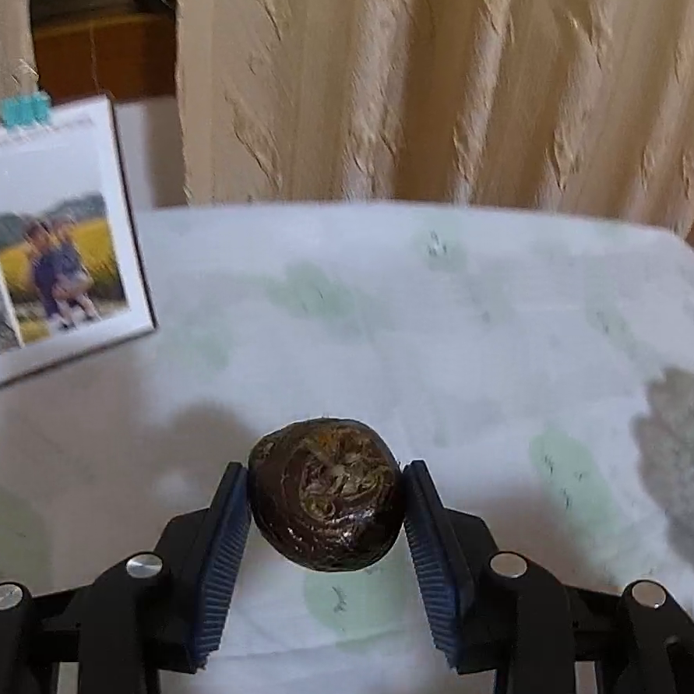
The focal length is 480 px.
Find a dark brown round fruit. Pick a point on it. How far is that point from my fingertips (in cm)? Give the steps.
Where the fingertips would meet: pixel (325, 477), depth ≈ 13.1 cm
Dark brown round fruit: pixel (324, 479), depth ≈ 10.9 cm
Ahead = object depth - fingertip depth = 10.9 - 13.1 = -2.2 cm
Right of the fingertips ≈ 0.0 cm
Down from the fingertips ≈ -0.5 cm
Total distance = √(ahead² + right² + down²) = √((-2.2)² + 0.0² + (-0.5)²) = 2.3 cm
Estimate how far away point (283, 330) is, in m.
0.286
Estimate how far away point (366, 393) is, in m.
0.254
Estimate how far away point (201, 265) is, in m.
0.324
